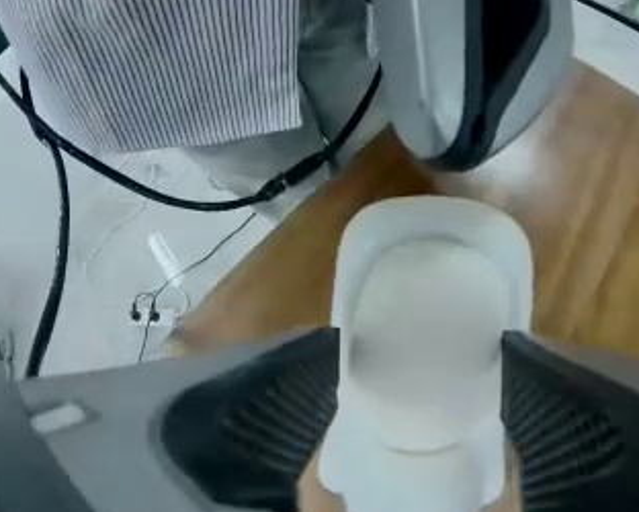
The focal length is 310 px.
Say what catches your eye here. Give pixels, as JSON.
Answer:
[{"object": "soap", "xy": [418, 334]}]

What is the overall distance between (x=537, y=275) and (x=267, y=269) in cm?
17.9

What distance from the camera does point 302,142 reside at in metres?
0.351

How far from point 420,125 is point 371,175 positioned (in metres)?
0.147

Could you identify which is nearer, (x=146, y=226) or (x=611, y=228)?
(x=611, y=228)

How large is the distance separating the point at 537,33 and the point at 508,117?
0.116ft

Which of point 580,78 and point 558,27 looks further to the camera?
point 580,78

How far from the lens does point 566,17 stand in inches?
2.52

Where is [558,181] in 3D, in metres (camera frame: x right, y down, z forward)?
(0.172, -0.048, 0.176)

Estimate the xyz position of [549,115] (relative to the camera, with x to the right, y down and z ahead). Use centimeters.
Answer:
(18.6, -11.1, 18.7)

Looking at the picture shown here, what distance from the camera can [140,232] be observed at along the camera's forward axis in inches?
63.47

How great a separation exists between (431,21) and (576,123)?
8.78 inches

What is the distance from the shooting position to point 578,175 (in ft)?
0.562

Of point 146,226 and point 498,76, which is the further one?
point 146,226

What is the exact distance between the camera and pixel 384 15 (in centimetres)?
6.8

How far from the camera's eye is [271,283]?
214 millimetres

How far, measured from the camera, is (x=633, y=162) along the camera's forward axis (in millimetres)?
157

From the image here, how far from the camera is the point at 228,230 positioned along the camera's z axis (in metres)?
1.465
